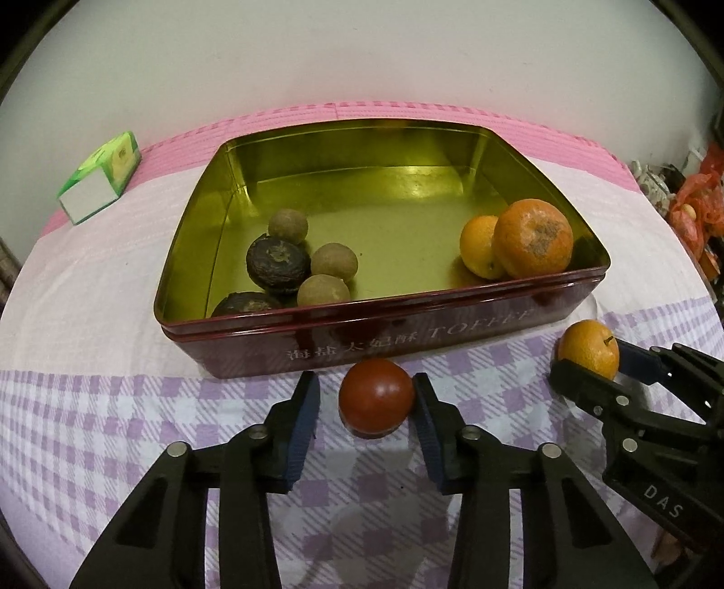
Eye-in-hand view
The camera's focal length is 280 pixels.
> Find the depth of pixel (154, 459).
9.8 centimeters
> Am I right that pixel (331, 116) is closer to the camera than pixel (567, 311), or not? Return a boolean.
False
> How far off is pixel (347, 455) from whoever took this picture?
11.0 centimeters
> What distance is pixel (154, 413) from the camera at?
11.1 centimeters
